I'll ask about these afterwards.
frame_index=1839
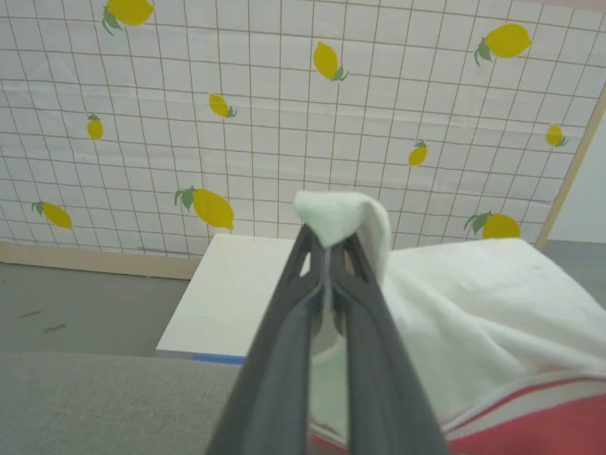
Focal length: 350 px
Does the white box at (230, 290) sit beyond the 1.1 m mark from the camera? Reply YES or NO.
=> NO
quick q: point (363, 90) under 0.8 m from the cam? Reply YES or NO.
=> YES
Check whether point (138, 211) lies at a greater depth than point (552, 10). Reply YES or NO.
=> YES
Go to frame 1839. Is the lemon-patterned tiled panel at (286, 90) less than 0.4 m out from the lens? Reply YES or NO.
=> NO
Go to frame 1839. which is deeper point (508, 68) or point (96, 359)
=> point (508, 68)
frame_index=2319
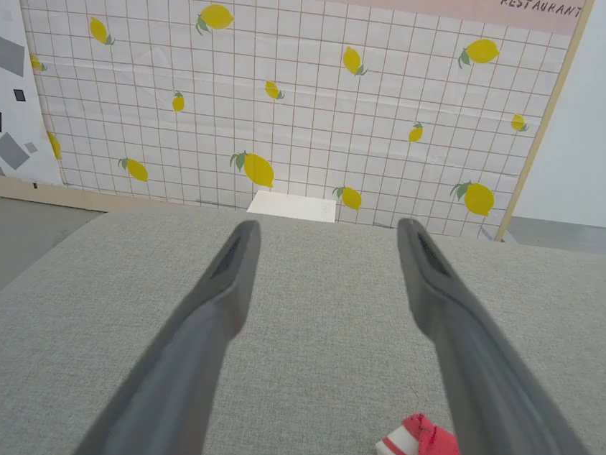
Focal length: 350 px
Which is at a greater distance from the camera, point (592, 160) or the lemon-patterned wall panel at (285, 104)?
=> point (592, 160)
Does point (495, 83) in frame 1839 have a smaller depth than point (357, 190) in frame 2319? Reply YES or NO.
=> YES
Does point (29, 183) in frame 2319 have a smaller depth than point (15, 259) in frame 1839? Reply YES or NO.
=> NO
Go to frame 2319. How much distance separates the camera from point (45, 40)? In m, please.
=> 0.818 m
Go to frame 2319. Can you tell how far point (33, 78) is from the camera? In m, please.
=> 0.872 m
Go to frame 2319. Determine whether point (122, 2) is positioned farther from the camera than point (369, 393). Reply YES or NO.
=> YES
